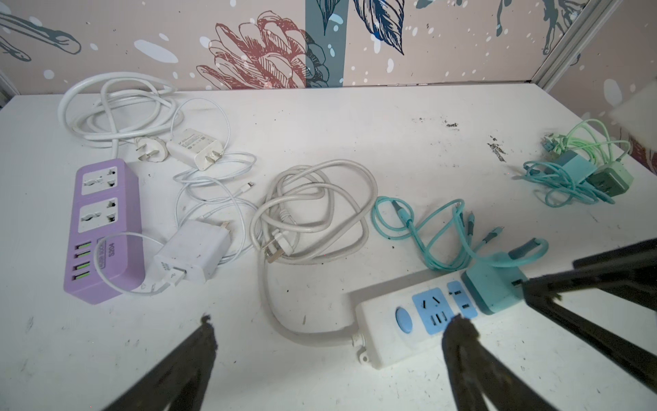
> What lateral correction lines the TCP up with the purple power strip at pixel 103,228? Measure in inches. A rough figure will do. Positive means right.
-9
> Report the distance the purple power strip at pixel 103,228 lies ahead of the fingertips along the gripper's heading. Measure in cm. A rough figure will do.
14
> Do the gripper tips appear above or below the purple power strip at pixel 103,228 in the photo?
below
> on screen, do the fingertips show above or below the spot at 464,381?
above
